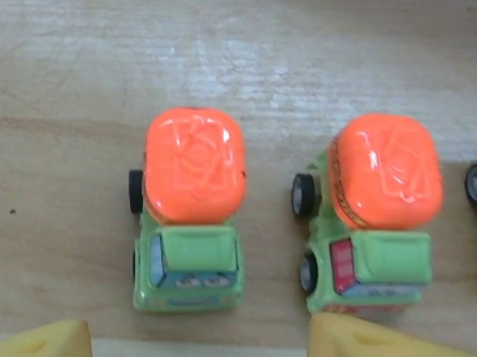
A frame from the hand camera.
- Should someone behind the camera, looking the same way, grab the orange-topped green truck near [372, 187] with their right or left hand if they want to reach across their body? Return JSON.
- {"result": "left"}
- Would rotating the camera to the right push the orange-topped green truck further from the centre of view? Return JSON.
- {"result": "no"}
